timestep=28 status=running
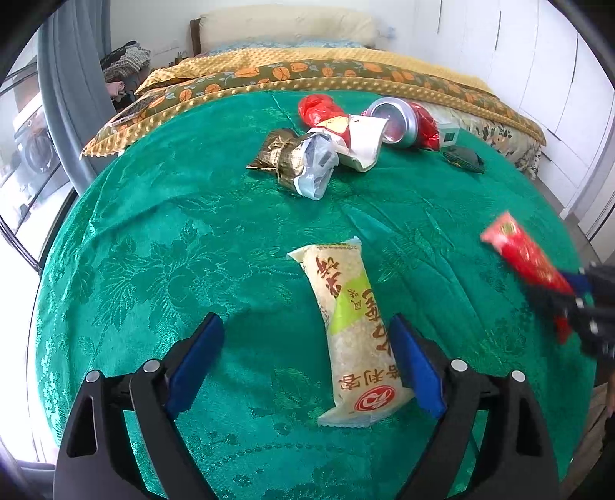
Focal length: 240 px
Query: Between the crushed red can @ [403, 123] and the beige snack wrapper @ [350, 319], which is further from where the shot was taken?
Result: The crushed red can.
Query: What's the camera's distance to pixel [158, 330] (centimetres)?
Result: Around 11.0 centimeters.
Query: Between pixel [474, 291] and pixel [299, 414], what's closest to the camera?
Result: Pixel [299, 414].
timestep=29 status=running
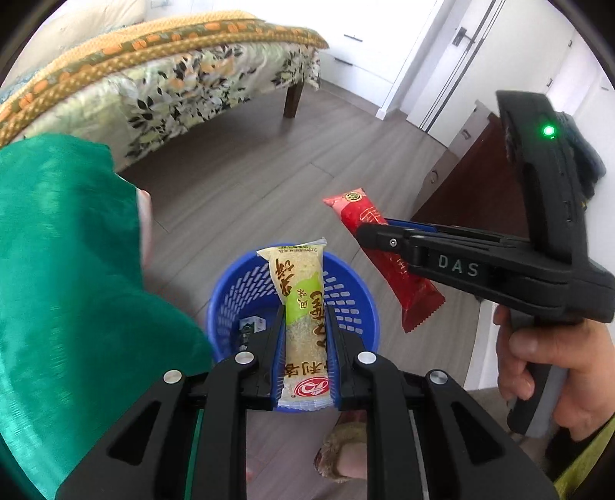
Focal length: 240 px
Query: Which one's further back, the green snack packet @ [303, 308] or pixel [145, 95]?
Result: Pixel [145, 95].
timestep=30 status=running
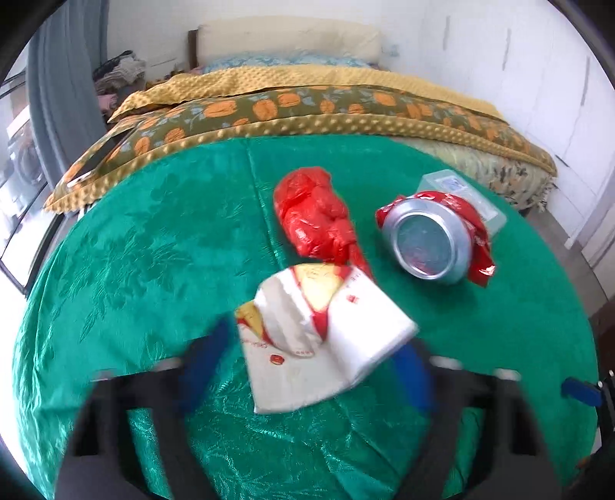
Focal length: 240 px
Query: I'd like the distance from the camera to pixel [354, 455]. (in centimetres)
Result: Around 8.4 centimeters.
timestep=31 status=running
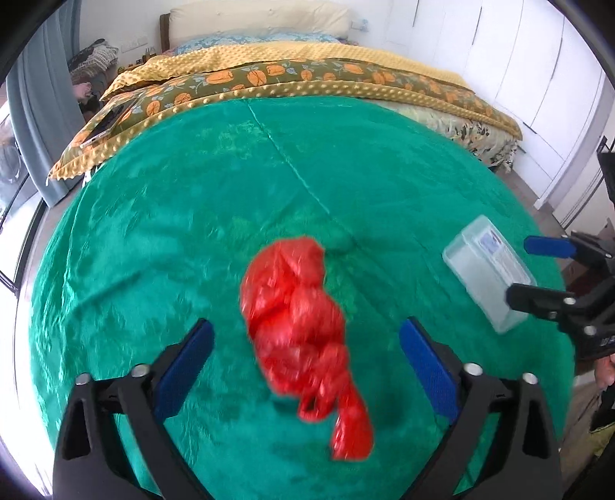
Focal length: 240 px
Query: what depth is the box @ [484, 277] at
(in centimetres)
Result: Around 14.3 centimeters.
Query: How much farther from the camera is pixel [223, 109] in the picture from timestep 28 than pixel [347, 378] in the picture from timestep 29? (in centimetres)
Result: 23.4 centimeters.
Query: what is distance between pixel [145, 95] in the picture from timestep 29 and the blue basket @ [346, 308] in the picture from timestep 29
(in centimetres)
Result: Around 65.8 centimeters.
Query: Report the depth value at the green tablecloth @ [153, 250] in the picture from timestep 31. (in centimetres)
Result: Around 15.5 centimeters.
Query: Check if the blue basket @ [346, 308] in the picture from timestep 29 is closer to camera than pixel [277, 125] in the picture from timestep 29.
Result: Yes.
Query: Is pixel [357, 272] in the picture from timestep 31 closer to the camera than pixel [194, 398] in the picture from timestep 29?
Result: No.
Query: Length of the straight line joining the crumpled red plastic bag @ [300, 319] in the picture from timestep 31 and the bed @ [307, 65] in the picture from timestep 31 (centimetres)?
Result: Around 49.7 centimeters.
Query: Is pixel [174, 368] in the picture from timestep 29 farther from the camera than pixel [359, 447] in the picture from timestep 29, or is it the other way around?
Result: Pixel [359, 447] in the picture from timestep 29.
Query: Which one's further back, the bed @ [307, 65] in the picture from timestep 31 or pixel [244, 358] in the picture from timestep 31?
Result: The bed @ [307, 65] in the picture from timestep 31.
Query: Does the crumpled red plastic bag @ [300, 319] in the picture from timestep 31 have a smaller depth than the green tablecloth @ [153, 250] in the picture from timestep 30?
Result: Yes.
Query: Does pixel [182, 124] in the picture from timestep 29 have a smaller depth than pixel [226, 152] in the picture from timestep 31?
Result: No.
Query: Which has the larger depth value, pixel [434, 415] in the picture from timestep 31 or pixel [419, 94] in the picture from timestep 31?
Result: Pixel [419, 94] in the picture from timestep 31.
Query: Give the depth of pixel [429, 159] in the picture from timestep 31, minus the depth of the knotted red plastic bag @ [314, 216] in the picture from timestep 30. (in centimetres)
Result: 12.5 centimeters.
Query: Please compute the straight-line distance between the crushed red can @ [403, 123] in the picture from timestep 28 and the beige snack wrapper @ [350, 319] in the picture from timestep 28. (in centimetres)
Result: Around 21.1 centimeters.
